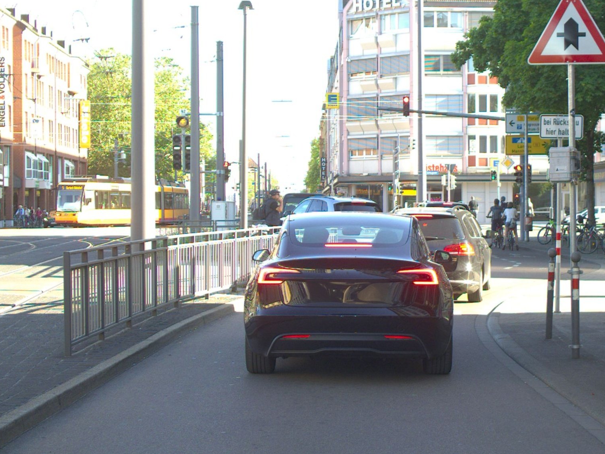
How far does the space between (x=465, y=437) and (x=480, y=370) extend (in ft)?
11.7

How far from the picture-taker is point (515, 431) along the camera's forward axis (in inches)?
364

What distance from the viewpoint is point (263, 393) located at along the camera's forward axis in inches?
438

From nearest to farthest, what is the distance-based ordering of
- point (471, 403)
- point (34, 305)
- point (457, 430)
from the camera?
point (457, 430) < point (471, 403) < point (34, 305)

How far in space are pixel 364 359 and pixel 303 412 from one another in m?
1.54

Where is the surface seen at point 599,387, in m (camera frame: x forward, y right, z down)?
(11.11, 2.42, 1.30)

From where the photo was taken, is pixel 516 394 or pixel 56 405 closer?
pixel 56 405

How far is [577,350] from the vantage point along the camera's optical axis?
1375cm

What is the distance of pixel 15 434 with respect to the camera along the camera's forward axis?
8665 millimetres

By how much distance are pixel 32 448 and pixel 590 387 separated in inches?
190

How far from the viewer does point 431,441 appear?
894 centimetres

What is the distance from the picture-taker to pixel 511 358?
44.5 feet

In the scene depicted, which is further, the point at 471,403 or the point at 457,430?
the point at 471,403

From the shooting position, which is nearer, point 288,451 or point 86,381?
point 288,451

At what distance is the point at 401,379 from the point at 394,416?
161 centimetres

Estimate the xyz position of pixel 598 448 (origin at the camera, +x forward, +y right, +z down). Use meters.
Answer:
(8.58, 1.86, 1.38)

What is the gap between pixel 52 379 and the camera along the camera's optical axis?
11.0 meters

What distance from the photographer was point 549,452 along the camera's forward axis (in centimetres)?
850

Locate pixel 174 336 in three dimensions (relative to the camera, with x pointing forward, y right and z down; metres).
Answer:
(14.66, -1.36, 1.15)

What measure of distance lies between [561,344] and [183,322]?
4.51m

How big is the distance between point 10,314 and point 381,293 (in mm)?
7984

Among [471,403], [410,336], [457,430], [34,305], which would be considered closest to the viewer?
[457,430]

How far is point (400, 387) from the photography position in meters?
11.5
